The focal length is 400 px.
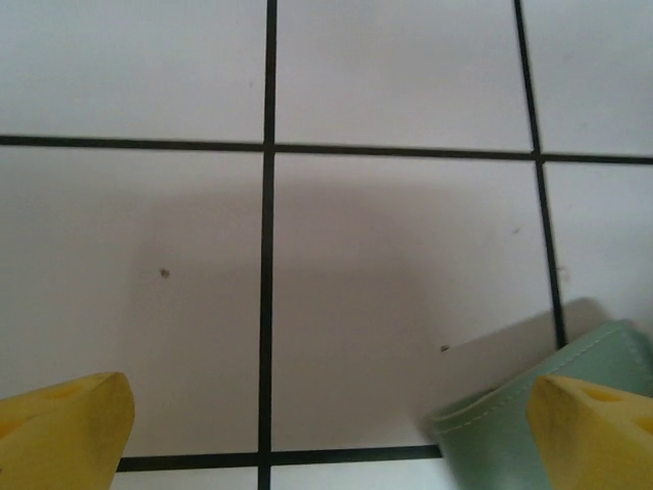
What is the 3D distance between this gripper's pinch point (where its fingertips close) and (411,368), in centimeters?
4.5

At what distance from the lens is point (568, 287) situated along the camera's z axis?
14.1cm

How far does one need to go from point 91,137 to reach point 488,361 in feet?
0.501

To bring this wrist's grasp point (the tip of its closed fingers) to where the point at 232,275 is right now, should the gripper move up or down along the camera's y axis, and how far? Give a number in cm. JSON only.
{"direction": "up", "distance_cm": 2.5}

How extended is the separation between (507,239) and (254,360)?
0.096 m

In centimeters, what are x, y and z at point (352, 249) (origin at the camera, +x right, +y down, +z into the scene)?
(0.9, 0.1, 13.6)

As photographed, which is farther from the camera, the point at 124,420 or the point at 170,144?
the point at 170,144

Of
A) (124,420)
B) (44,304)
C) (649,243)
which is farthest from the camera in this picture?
(649,243)

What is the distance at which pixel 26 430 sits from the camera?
6.5 centimetres

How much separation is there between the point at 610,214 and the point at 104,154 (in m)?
0.182

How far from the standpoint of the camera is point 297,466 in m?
0.121

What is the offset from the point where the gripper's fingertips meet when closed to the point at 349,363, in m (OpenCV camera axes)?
(0.007, 0.003, 0.035)

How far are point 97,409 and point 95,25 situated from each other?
13.4 cm

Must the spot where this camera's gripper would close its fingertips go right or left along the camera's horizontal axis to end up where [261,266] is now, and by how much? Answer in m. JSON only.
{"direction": "left", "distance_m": 0.022}

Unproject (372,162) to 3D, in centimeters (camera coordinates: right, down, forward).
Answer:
(1.7, -3.0, 14.3)

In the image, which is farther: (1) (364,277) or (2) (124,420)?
(1) (364,277)

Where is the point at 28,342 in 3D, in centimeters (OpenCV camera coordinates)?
(-8.9, 2.9, 12.0)

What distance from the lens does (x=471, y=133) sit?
0.149m

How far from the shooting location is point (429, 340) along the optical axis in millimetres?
132

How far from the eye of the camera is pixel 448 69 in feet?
0.506

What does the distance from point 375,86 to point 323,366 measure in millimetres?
102

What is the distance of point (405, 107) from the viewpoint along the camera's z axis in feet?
0.489

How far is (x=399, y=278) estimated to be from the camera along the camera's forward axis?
0.136 meters

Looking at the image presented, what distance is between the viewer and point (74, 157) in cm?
13.3

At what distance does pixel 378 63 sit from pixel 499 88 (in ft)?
0.158

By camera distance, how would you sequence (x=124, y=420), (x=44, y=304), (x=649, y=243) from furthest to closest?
(x=649, y=243), (x=44, y=304), (x=124, y=420)

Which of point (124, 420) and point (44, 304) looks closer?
point (124, 420)
